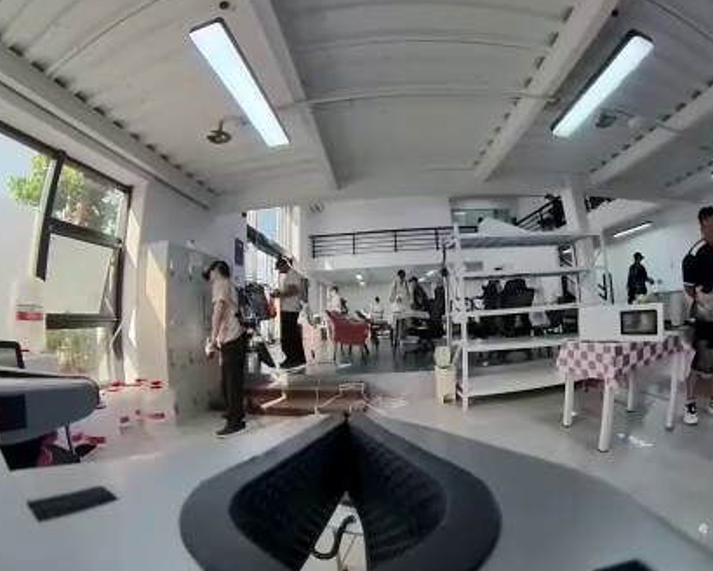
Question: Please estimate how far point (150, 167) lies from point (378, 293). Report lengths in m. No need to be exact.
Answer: Point (378, 293) lies at a distance from point (150, 167) of about 5.3 metres.

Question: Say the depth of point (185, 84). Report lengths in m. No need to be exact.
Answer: Looking through the camera, point (185, 84) is about 1.5 metres away.

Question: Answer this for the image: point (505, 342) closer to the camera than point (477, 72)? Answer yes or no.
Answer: No.

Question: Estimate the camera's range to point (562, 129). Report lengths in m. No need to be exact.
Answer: As far as I can tell, point (562, 129) is 1.7 metres from the camera.

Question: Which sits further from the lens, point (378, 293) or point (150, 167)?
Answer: From the camera's viewpoint, the farther of point (150, 167) and point (378, 293) is point (378, 293).

